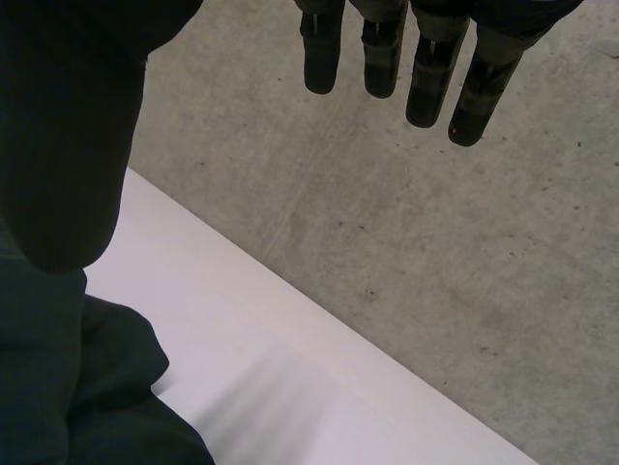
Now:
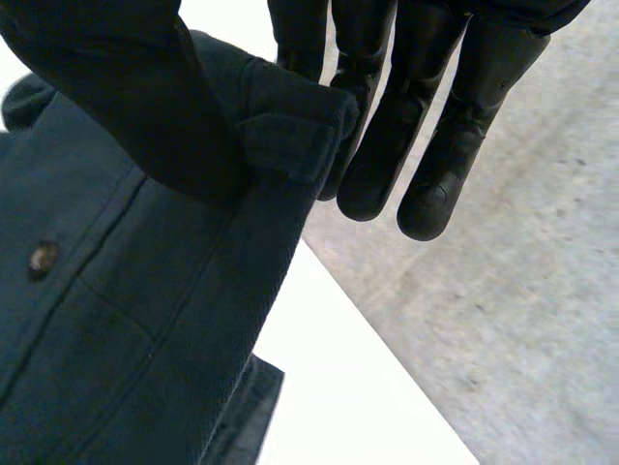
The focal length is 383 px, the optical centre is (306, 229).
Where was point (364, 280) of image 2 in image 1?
[256, 232]
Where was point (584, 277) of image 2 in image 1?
[436, 177]
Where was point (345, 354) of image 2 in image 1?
[252, 306]
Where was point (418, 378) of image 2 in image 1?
[326, 305]
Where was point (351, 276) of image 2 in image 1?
[244, 232]
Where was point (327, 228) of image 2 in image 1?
[208, 191]
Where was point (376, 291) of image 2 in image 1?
[270, 239]
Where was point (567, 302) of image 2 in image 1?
[427, 202]
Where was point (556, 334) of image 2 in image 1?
[425, 232]
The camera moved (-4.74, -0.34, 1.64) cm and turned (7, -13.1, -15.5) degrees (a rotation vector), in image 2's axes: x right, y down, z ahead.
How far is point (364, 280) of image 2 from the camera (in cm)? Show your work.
Same point in image 1: (256, 232)
Lens distortion: small
With the camera's turn undone = (256, 232) rotated by (-7, 13.1, 15.5) degrees = (338, 277)
Shift in x = 338 − 364 = -26 px
Pixels from centre = 338 − 306 = 32 px
Depth = (focal length × move right − pixels from centre × move ahead) / shift = (383 × (-4.74) − 32 × 1.64) / (-26) = (-1815.42 − 52.48) / (-26) = -1867.9 / (-26) = 71.8 cm
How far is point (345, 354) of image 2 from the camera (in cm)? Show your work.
Same point in image 1: (252, 306)
Lens distortion: small
With the camera's turn undone = (252, 306) rotated by (-7, 13.1, 15.5) degrees = (313, 349)
Shift in x = 313 − 345 = -32 px
Pixels from centre = 313 − 306 = 7 px
Depth = (focal length × move right − pixels from centre × move ahead) / shift = (383 × (-4.74) − 7 × 1.64) / (-32) = (-1815.42 − 11.48) / (-32) = -1826.9 / (-32) = 57.1 cm
